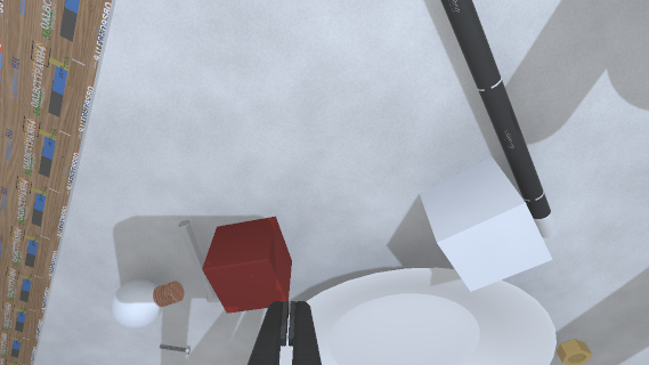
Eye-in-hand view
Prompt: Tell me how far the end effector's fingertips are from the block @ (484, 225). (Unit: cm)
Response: 8.3 cm.

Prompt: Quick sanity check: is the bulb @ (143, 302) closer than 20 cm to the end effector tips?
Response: Yep.

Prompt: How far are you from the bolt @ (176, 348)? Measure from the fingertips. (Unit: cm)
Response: 16.7 cm.

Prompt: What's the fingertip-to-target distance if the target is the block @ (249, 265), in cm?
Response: 4.5 cm.

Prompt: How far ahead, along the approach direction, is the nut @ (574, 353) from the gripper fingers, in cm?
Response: 6.0 cm.

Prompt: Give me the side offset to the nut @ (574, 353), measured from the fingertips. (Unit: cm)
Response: Right: 17.6 cm.

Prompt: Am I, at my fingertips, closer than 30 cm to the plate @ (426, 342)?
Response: Yep.

